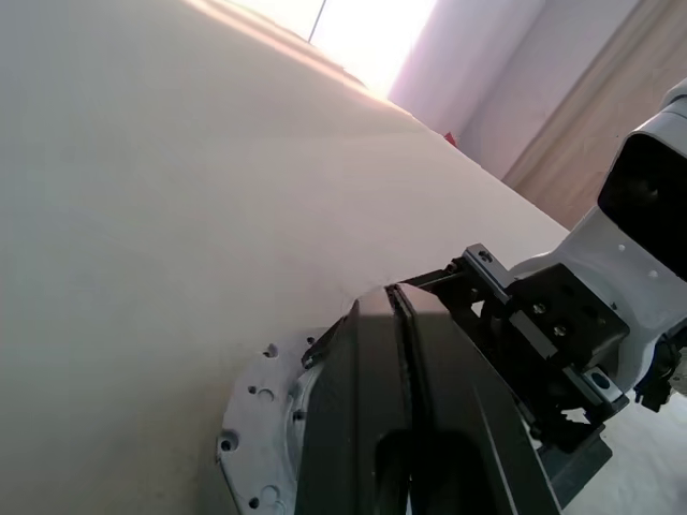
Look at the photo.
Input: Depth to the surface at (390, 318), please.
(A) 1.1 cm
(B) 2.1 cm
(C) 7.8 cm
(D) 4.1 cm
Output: (C) 7.8 cm
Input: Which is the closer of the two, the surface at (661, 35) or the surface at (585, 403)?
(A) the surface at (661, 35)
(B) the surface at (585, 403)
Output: (B) the surface at (585, 403)
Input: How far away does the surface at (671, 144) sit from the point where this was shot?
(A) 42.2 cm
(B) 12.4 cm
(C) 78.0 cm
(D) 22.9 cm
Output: (B) 12.4 cm
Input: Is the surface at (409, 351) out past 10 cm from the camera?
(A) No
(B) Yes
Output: (A) No
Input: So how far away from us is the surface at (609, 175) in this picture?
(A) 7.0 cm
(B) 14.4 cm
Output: (B) 14.4 cm
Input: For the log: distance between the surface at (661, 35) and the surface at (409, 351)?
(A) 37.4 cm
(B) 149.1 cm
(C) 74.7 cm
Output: (B) 149.1 cm
